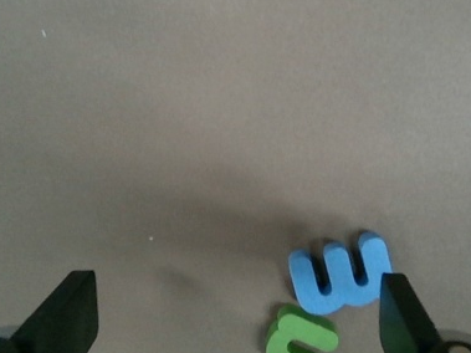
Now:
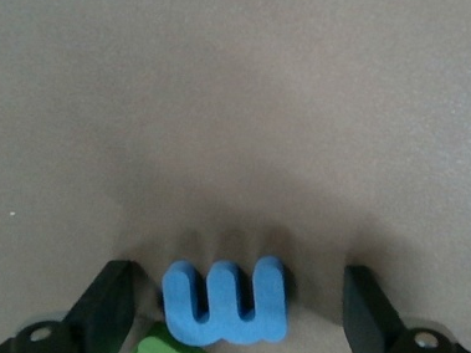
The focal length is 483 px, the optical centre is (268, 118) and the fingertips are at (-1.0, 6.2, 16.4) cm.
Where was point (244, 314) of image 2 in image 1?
[359, 280]
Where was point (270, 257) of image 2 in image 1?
[370, 232]
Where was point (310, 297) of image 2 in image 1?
[408, 258]
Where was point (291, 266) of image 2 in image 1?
[389, 236]
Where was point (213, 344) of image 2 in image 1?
[338, 310]
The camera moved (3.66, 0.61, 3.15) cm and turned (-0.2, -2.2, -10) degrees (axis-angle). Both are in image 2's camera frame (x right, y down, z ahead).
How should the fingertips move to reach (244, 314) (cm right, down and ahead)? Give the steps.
Match in image 1: (359, 280)
Lens distortion: small
With the camera's turn undone = (359, 280) rotated by (0.2, 2.2, 10) degrees = (348, 294)
Shift in x = 348 − 244 = 104 px
Pixels from centre = 348 − 268 = 80 px
Depth = (focal length × move right − pixels from centre × move ahead) ÷ shift = (483 × 3.66 − 80 × 3.15) ÷ 104 = (1767.78 − 252) ÷ 104 = 1515.78 ÷ 104 = 14.6 cm
Right of the camera = (x − centre x) × depth ÷ focal length = (244 − 268) × 14.6 ÷ 483 = -0.7 cm
Down from the camera = (y − centre y) × depth ÷ focal length = (314 − 118) × 14.6 ÷ 483 = 5.9 cm
Offset = (right, down, depth) − fingertips = (-0.7, 5.9, 14.6) − (-1.0, 6.2, 16.4) = (0.3, -0.3, -1.8) cm
Between the fingers? yes
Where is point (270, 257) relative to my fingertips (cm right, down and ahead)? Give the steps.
Match in image 1: (370, 232)
Lens distortion: small
With the camera's turn undone = (370, 232) rotated by (0.2, 2.2, 10) degrees = (368, 249)
Shift in x = 368 − 270 = 98 px
Pixels from centre = 368 − 268 = 100 px
Depth = (focal length × move right − pixels from centre × move ahead) ÷ shift = (483 × 3.66 − 100 × 3.15) ÷ 98 = (1767.78 − 315) ÷ 98 = 1452.78 ÷ 98 = 14.8 cm
Right of the camera = (x − centre x) × depth ÷ focal length = (270 − 268) × 14.8 ÷ 483 = 0.1 cm
Down from the camera = (y − centre y) × depth ÷ focal length = (257 − 118) × 14.8 ÷ 483 = 4.3 cm
Offset = (right, down, depth) − fingertips = (0.1, 4.3, 14.8) − (-1.0, 6.2, 16.4) = (1.1, -1.9, -1.6) cm
Between the fingers? no
